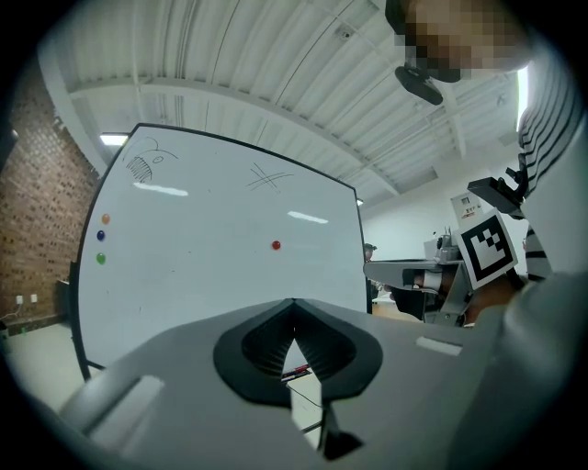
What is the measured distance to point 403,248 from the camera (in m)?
2.570

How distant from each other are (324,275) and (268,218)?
12.67 inches

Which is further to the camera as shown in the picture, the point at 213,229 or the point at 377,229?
the point at 377,229

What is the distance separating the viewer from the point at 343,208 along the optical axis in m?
0.726

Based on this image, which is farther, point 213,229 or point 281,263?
point 281,263

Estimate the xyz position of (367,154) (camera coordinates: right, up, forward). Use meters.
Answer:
(1.202, 1.332, 1.950)

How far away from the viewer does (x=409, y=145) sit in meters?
1.586

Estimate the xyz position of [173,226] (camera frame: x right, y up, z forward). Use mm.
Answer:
(-350, 25, 326)

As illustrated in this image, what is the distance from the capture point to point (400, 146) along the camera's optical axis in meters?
1.654

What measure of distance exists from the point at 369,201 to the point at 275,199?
11.773 feet

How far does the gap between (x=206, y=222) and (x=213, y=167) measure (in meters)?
0.208

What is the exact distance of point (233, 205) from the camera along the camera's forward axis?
1.431ft

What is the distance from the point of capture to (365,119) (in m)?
1.377

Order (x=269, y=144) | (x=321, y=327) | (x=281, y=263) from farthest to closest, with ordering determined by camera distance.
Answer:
(x=269, y=144) → (x=281, y=263) → (x=321, y=327)

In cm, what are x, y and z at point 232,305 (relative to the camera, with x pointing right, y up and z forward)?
(-18.0, -20.6, 36.2)

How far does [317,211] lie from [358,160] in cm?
192.2

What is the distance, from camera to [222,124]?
1342 mm

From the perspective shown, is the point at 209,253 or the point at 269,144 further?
the point at 269,144

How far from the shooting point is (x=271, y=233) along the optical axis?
0.483 meters

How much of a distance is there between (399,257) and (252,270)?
3.335 meters

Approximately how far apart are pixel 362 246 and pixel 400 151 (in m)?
2.227

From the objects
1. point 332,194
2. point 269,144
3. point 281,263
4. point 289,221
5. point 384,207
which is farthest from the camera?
point 384,207

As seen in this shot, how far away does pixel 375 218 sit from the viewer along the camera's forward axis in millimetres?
3214
